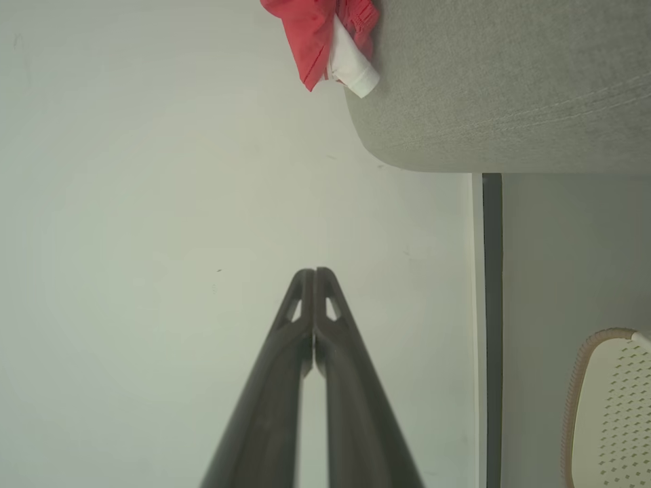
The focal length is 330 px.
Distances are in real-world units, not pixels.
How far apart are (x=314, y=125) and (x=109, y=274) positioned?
46.6 cm

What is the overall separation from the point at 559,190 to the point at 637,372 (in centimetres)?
27.7

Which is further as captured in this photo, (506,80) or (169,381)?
(169,381)

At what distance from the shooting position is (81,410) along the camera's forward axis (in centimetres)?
63.6

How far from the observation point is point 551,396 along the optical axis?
56.7 cm

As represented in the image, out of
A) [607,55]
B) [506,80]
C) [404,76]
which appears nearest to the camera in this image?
[607,55]

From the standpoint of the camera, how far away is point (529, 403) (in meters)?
0.622

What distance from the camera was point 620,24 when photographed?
12.2 cm

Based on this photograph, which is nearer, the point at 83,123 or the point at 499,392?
the point at 83,123

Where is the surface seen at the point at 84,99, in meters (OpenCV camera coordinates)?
(-0.393, -0.235, 0.550)

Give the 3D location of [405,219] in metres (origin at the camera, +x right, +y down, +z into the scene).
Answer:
(0.161, -0.049, 0.678)

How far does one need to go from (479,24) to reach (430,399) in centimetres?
77.5

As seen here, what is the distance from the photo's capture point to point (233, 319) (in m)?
0.657

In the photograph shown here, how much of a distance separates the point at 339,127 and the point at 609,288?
1.635ft

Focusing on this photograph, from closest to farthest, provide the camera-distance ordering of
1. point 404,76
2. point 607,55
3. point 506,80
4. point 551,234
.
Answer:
point 607,55 → point 506,80 → point 404,76 → point 551,234

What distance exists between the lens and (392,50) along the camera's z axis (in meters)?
0.270

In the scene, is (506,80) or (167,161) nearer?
(506,80)

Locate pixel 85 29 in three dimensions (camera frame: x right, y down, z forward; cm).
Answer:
(-37.8, -33.8, 53.2)

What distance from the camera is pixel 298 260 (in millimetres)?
657

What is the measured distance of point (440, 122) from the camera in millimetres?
254

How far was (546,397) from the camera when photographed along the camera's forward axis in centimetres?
57.9

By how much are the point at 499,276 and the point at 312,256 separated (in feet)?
1.268

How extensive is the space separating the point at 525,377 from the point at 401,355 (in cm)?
24.5
